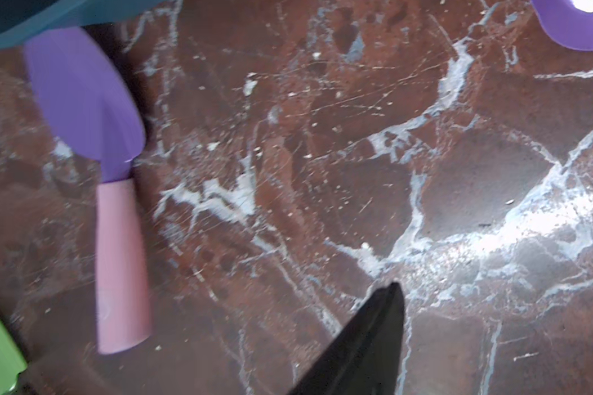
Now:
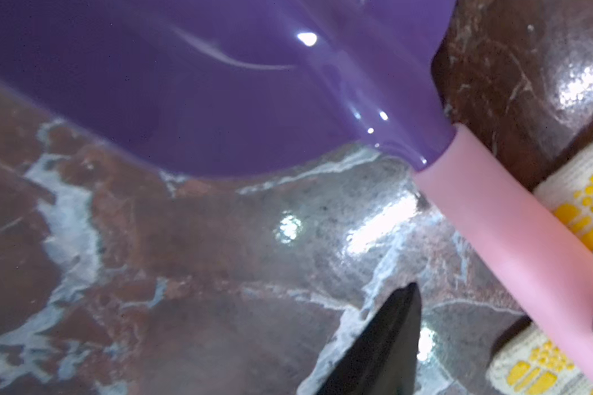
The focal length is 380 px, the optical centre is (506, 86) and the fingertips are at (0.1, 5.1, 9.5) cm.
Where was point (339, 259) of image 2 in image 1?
[564, 129]
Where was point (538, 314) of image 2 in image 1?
out of view
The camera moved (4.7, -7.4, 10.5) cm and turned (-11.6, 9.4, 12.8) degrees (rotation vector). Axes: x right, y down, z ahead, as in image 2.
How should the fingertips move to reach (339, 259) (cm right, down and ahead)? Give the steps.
Match in image 1: (564, 129)
Lens distortion: small
Corrected for the turn = (564, 129) rotated by (11.6, -9.4, -12.8) degrees = (501, 45)
Parallax in y = 45 - 259 = -214 px
Pixels from centre = 45 - 86 = -41 px
Depth = (focal length * move down - pixels from centre * move ahead) / parallax = (380 * (-7.4) - (-41) * 10.5) / (-214) = (-2812 - (-430.5)) / (-214) = -2381.5 / (-214) = 11.1 cm
Right of the camera ~ -4.9 cm
Down from the camera ~ 4.7 cm
Offset = (right, down, depth) - fingertips = (-4.9, 4.7, 11.1) - (0.1, 5.1, 9.5) = (-5.0, -0.4, 1.6) cm
Between the fingers? no
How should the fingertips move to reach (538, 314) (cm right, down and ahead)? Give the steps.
Match in image 1: out of view, so can't triangulate
Depth ~ 9.8 cm
Right of the camera ~ 0.8 cm
Down from the camera ~ 5.5 cm
Offset = (right, down, depth) - fingertips = (0.8, 5.5, 9.8) - (0.1, 5.1, 9.5) = (0.7, 0.4, 0.3) cm
Between the fingers? yes
